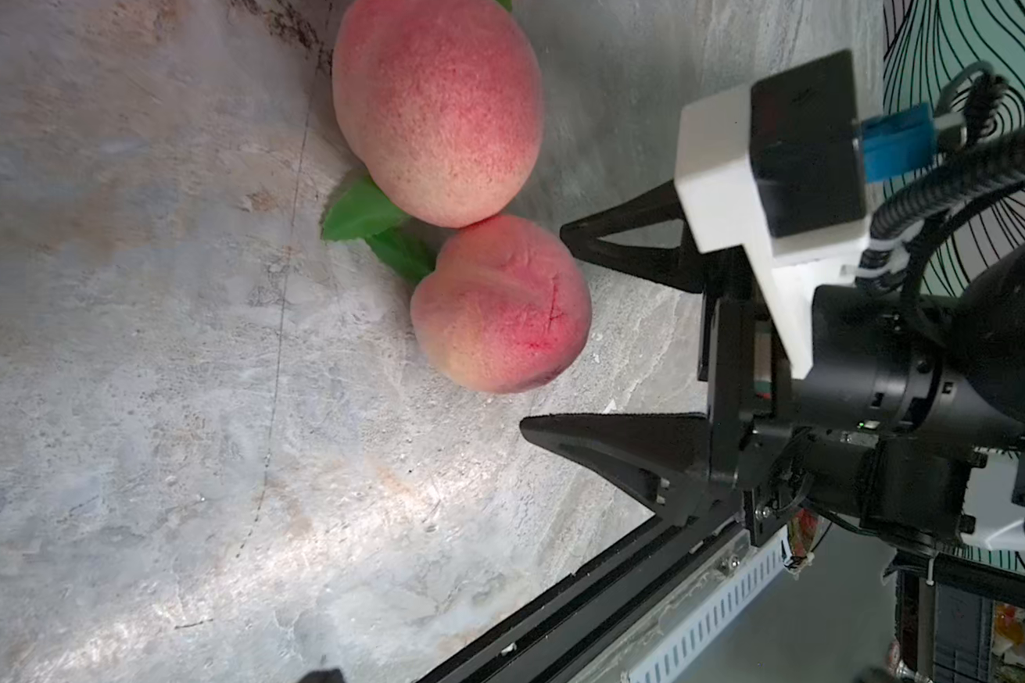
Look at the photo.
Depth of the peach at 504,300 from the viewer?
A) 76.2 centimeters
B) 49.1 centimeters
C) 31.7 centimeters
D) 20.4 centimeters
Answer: D
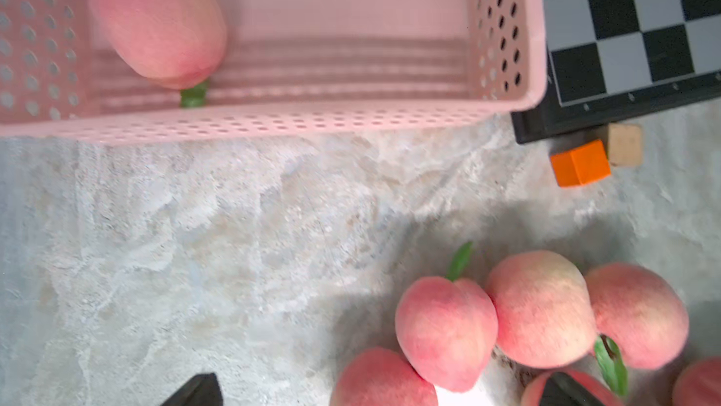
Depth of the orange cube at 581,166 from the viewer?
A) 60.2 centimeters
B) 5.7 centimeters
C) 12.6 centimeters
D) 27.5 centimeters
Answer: D
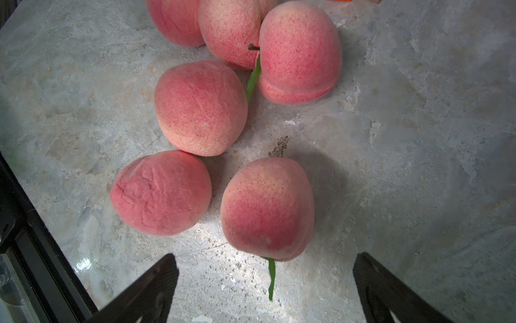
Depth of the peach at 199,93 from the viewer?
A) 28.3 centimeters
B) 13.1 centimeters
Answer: B
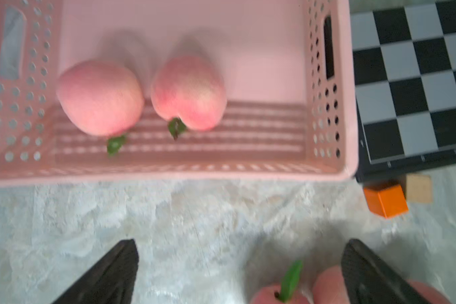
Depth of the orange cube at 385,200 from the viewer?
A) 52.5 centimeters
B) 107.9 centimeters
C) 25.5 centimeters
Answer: C
